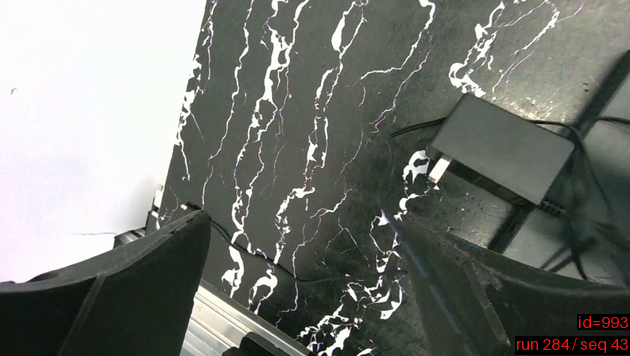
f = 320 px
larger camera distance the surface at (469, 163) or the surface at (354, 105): surface at (354, 105)
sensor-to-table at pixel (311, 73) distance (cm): 28
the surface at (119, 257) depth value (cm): 9
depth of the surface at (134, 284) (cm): 9
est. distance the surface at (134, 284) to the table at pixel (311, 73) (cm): 23
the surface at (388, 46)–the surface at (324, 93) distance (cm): 6
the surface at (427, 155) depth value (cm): 25
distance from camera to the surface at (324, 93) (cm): 28
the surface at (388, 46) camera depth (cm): 25
